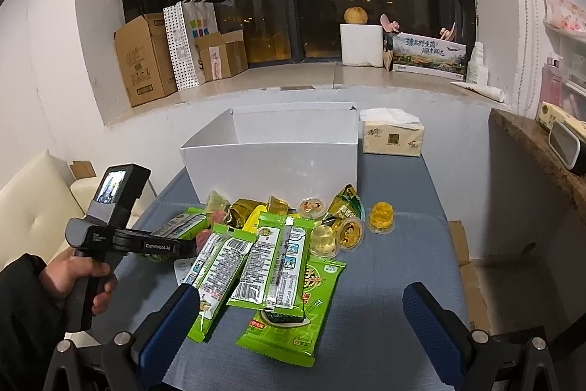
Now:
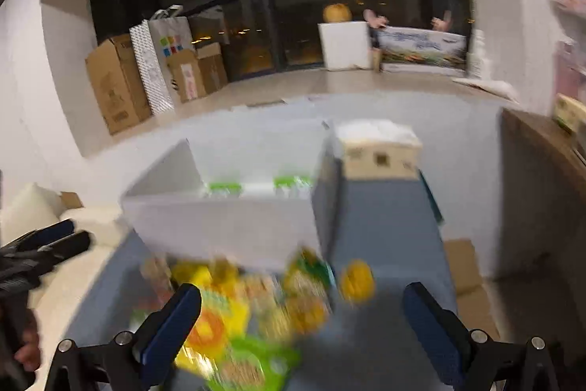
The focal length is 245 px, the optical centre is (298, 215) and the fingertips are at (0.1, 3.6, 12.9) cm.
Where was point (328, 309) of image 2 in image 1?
[362, 230]
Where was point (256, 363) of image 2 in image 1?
[313, 268]
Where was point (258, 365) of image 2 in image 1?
[315, 269]
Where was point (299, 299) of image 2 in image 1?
[342, 220]
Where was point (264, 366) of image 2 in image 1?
[319, 270]
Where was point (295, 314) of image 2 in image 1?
[339, 232]
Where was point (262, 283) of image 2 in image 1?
[317, 203]
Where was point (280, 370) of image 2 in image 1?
[332, 271]
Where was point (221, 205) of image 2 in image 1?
[276, 149]
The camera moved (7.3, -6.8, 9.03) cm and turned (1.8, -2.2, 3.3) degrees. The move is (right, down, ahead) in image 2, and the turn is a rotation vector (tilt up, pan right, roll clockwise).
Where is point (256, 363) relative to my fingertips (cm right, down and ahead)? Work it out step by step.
In image 1: (313, 268)
Lens distortion: too large to triangulate
Depth by eye ≈ 20.1 cm
Right of the camera ≈ -4.0 cm
Down from the camera ≈ 14.2 cm
Offset = (right, down, depth) − fingertips = (-4.0, 14.2, 20.1) − (0.1, 3.6, 12.9) = (-4.1, 10.6, 7.2) cm
Would the fingertips close on that exact spot? no
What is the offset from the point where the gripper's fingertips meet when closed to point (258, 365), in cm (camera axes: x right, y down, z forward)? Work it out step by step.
In image 1: (315, 269)
Lens distortion: too large to triangulate
Depth by eye ≈ 19.9 cm
Right of the camera ≈ -3.8 cm
Down from the camera ≈ 14.3 cm
Offset = (right, down, depth) − fingertips = (-3.8, 14.3, 19.9) − (0.1, 3.6, 12.9) = (-3.9, 10.7, 7.0) cm
Would the fingertips close on that exact spot? no
